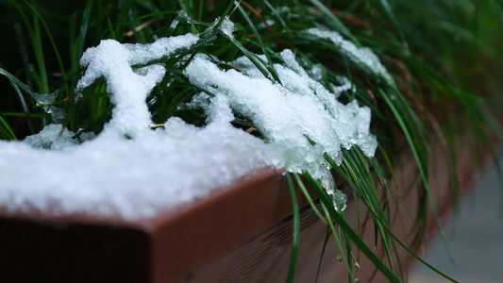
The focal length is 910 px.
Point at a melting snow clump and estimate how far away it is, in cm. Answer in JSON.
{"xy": [354, 52], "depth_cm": 79.1}
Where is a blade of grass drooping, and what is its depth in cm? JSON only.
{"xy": [420, 168], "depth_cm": 73.8}
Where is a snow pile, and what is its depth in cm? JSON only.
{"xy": [290, 112], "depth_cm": 58.5}
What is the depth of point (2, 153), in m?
0.512
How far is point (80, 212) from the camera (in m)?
0.470
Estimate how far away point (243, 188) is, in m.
0.521
